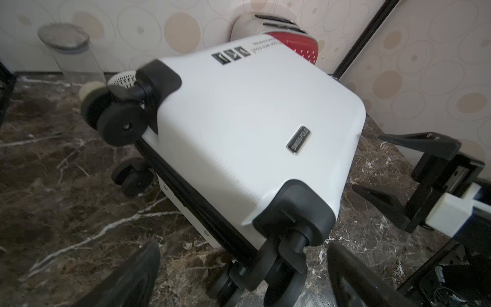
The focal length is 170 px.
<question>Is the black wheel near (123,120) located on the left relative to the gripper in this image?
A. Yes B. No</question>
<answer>A</answer>
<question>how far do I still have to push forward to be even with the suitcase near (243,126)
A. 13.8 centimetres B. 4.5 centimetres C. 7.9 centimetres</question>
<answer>A</answer>
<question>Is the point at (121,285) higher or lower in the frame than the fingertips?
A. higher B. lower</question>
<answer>B</answer>
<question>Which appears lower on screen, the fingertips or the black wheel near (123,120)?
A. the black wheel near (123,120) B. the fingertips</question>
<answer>B</answer>
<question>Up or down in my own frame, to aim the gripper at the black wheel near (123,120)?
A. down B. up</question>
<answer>B</answer>
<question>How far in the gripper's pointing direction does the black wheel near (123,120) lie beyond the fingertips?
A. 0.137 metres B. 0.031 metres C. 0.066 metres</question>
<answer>A</answer>
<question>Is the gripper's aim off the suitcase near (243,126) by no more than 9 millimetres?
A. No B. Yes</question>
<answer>A</answer>
